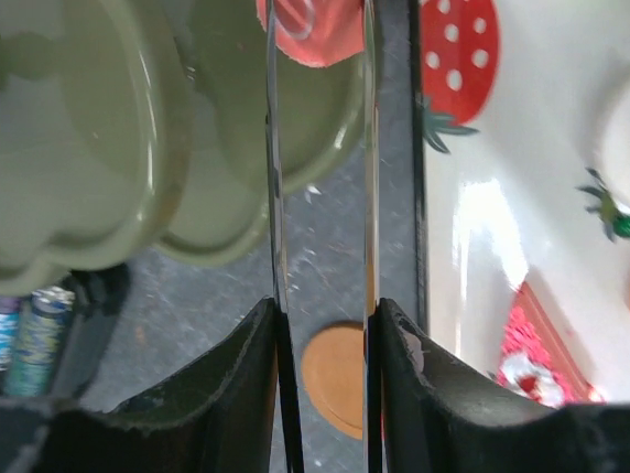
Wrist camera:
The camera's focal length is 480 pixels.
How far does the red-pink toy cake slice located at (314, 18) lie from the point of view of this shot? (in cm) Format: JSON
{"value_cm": 15.8}
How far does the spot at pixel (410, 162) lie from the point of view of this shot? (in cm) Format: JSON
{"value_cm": 26.7}
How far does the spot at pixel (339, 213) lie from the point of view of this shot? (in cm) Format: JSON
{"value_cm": 30.0}
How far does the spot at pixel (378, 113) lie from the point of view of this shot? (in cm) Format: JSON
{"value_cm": 26.8}
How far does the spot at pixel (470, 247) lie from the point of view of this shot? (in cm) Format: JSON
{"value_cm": 25.9}
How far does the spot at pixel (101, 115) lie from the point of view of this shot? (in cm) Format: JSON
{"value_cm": 18.5}
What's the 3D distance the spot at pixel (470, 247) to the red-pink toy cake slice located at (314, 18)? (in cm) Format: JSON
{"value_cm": 15.4}
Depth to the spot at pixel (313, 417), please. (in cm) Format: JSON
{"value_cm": 36.3}
